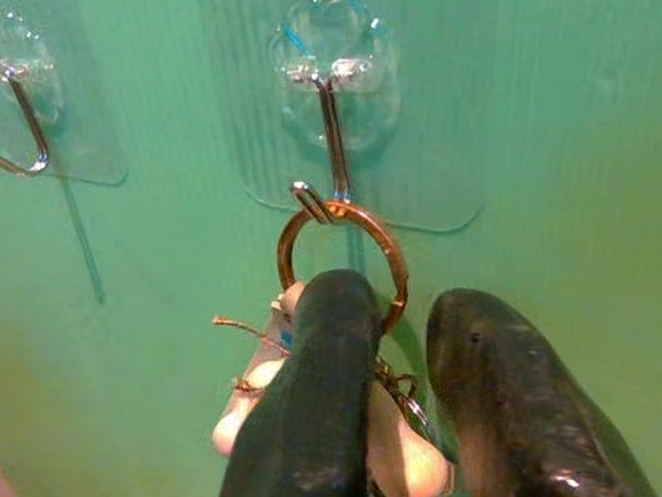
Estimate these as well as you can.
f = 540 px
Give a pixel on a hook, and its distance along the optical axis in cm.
(333, 131), 11 centimeters
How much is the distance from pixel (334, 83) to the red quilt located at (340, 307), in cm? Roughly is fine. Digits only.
no red quilt in this image
